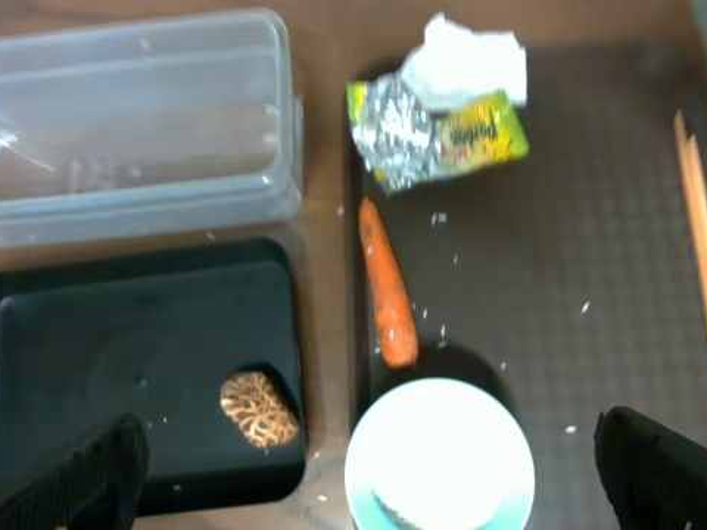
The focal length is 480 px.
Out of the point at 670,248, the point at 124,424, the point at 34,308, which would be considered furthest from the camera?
the point at 34,308

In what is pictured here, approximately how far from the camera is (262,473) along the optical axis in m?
0.356

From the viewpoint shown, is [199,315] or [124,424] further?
[199,315]

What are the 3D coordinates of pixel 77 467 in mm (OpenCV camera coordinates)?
(-43, 31, 75)

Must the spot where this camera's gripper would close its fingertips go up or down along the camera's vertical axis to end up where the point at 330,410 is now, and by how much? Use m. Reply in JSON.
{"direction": "down", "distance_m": 0.076}

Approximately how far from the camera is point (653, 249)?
1.198ft

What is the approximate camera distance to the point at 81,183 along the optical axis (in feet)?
1.410

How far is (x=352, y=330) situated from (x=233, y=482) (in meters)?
0.142

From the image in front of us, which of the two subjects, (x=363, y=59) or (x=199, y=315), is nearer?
(x=199, y=315)

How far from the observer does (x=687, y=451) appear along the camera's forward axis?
0.234 feet

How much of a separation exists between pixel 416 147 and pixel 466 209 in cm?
6.5

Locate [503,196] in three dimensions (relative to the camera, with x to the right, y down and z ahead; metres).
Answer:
(0.122, -0.056, 0.387)

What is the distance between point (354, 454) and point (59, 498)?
0.838 ft

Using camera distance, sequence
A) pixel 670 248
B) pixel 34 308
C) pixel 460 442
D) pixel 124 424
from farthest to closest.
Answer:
pixel 34 308, pixel 670 248, pixel 460 442, pixel 124 424

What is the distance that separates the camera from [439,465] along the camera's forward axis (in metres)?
0.334

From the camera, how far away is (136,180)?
425 millimetres

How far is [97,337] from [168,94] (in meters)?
0.210

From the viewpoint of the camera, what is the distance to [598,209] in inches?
14.83

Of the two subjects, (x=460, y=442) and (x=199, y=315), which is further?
(x=199, y=315)

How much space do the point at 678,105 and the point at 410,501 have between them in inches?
15.16

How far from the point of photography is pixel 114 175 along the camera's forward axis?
428mm

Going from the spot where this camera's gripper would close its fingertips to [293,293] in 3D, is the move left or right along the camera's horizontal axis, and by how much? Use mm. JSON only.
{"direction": "left", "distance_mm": 50}

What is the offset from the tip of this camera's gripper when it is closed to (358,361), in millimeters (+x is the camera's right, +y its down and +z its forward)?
(2, 40, 272)

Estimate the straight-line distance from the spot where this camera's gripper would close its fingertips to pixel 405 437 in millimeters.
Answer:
259

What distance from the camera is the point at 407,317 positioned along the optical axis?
1.147 feet

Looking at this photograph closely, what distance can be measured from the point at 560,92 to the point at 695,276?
0.186 metres

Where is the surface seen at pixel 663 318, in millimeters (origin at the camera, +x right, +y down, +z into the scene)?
(236, 41, 352)
